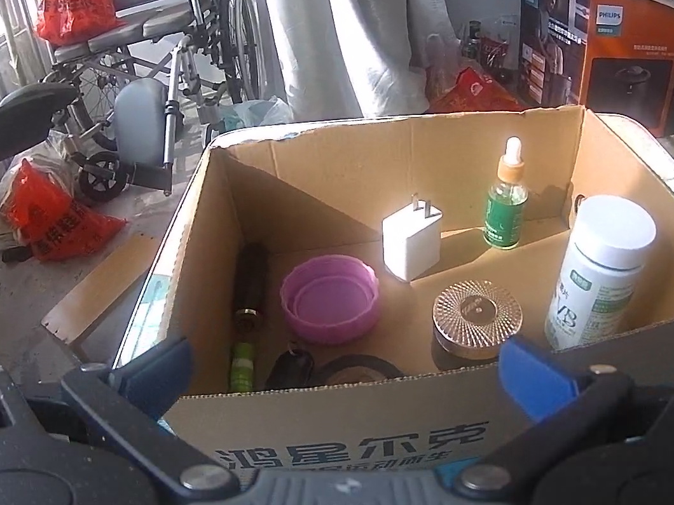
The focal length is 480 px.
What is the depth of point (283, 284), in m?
0.364
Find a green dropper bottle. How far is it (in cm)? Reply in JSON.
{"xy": [506, 202], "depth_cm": 38.0}
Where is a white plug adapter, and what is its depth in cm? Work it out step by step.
Position in the image: (411, 241)
Opposite edges: (407, 281), (413, 200)
Span in the image = √((413 − 407)² + (281 − 200)²) = 81 px
Physical span ≈ 6.7 cm
Depth = focal length × physical span / span in the image = 480 × 6.7 / 81 = 39.7 cm
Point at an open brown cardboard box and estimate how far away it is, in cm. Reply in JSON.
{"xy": [343, 418], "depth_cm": 21.4}
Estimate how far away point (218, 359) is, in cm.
30.4
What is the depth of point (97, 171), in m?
1.370
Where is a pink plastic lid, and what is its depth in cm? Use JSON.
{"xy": [330, 301], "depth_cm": 37.3}
